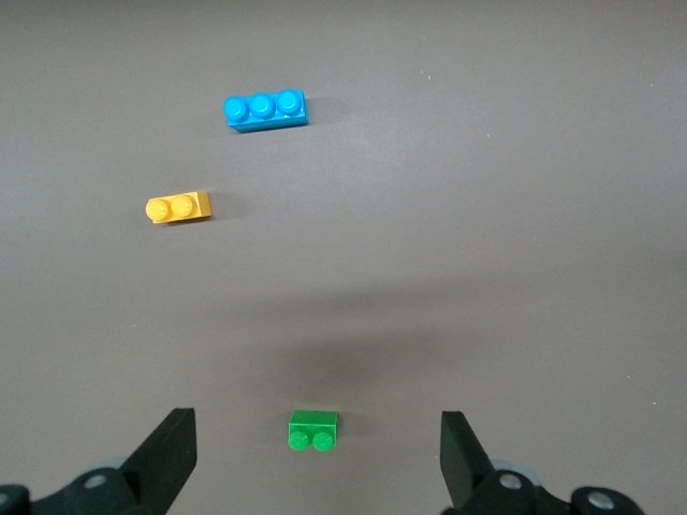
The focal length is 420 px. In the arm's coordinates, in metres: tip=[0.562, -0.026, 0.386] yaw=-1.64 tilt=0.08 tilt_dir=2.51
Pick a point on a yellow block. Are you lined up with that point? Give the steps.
Yellow block: pixel (185, 206)
Where the gripper would land: (351, 263)
Offset right in the image ≈ -0.197 m
Offset up in the image ≈ 0.080 m
Image right, in the arm's axes = (cos(yaw), sin(yaw)) = (cos(-1.64), sin(-1.64)) = (-0.069, -0.998)
Image up, in the arm's axes = (-sin(yaw), cos(yaw)) = (0.998, -0.069)
Move = offset right × image right + offset up × image up = -0.197 × (-0.069, -0.998) + 0.080 × (0.998, -0.069) = (0.093, 0.191) m
Goal = tip + move = (0.562, -0.026) + (0.093, 0.191) = (0.655, 0.165) m
Distance to move = √(0.093² + 0.191²) = 0.212 m
Lined up (within 0.02 m)? 0.212 ≥ 0.02, so no
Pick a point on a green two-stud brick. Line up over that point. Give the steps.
Green two-stud brick: pixel (311, 428)
Where the gripper would land: (351, 263)
Offset right in the image ≈ -0.055 m
Offset up in the image ≈ -0.210 m
Image right, in the arm's axes = (cos(yaw), sin(yaw)) = (cos(-1.64), sin(-1.64)) = (-0.069, -0.998)
Image up, in the arm's axes = (-sin(yaw), cos(yaw)) = (0.998, -0.069)
Move = offset right × image right + offset up × image up = -0.055 × (-0.069, -0.998) + (-0.210) × (0.998, -0.069) = (-0.206, 0.069) m
Goal = tip + move = (0.562, -0.026) + (-0.206, 0.069) = (0.356, 0.043) m
Distance to move = √((-0.206)² + 0.069²) = 0.217 m
Lined up to begin with (within 0.02 m)? 0.217 ≥ 0.02, so no
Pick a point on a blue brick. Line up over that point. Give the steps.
Blue brick: pixel (261, 112)
Where the gripper would land: (351, 263)
Offset right in the image ≈ -0.099 m
Offset up in the image ≈ 0.187 m
Image right, in the arm's axes = (cos(yaw), sin(yaw)) = (cos(-1.64), sin(-1.64)) = (-0.069, -0.998)
Image up, in the arm's axes = (-sin(yaw), cos(yaw)) = (0.998, -0.069)
Move = offset right × image right + offset up × image up = -0.099 × (-0.069, -0.998) + 0.187 × (0.998, -0.069) = (0.193, 0.086) m
Goal = tip + move = (0.562, -0.026) + (0.193, 0.086) = (0.755, 0.060) m
Distance to move = √(0.193² + 0.086²) = 0.211 m
Lined up to begin with (within 0.02 m)? 0.211 ≥ 0.02, so no
